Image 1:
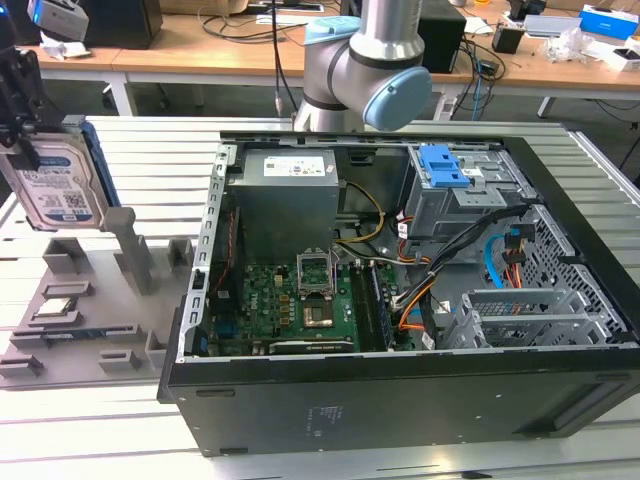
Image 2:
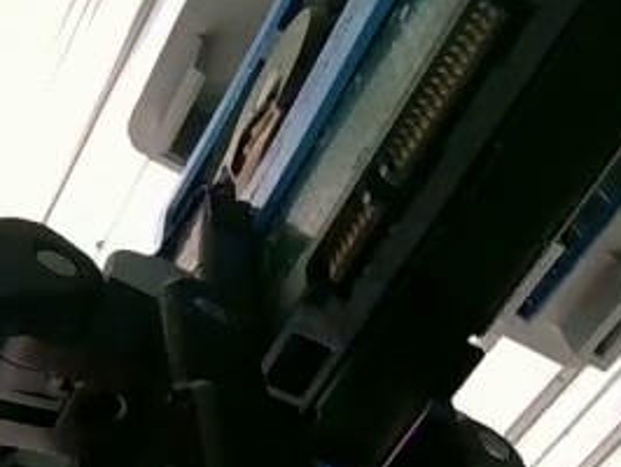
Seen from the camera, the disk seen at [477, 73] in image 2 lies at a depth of 10.9 centimeters.
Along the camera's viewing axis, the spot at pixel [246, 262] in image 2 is 14.1 centimeters out.
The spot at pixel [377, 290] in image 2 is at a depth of 11.7 centimeters.
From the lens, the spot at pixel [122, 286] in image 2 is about 11.6 centimeters away.
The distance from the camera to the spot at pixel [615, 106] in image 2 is 10.8 centimeters.
